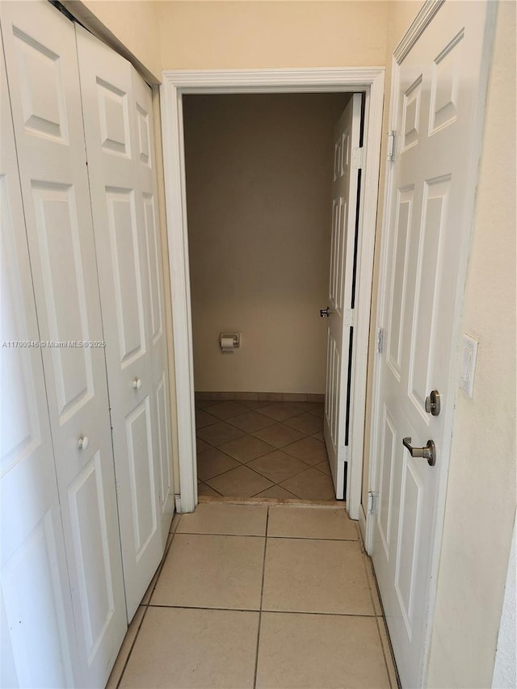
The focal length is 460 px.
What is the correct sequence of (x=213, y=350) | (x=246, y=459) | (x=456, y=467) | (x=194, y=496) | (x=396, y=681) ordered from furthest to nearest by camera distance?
(x=213, y=350)
(x=246, y=459)
(x=194, y=496)
(x=396, y=681)
(x=456, y=467)

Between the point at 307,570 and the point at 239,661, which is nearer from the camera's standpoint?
the point at 239,661

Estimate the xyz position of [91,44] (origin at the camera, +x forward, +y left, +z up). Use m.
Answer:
(1.37, 0.50, 0.89)

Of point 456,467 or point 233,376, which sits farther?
point 233,376

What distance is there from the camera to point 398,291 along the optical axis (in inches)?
66.2

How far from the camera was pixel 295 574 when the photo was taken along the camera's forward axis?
2088 mm

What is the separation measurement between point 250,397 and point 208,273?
1.14 metres

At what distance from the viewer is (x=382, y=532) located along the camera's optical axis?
1.95 meters

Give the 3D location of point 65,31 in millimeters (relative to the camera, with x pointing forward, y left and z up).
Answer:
(1222, 512, 833)

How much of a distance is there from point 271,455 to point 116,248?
6.52ft

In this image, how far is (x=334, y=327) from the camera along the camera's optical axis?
8.95 feet

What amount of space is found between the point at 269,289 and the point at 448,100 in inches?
107

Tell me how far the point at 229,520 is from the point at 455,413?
1671mm

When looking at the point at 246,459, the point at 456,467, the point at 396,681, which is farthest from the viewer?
the point at 246,459

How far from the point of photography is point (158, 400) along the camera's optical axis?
2131 millimetres

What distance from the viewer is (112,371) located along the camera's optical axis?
1565mm

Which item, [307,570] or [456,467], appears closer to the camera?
[456,467]

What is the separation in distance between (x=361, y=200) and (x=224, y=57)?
33.3 inches

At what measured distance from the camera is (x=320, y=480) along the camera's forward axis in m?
2.83

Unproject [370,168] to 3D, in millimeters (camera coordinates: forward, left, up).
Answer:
(2031, -495, 778)

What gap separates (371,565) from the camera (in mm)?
2141

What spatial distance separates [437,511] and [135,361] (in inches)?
45.8

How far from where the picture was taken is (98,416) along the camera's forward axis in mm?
1468
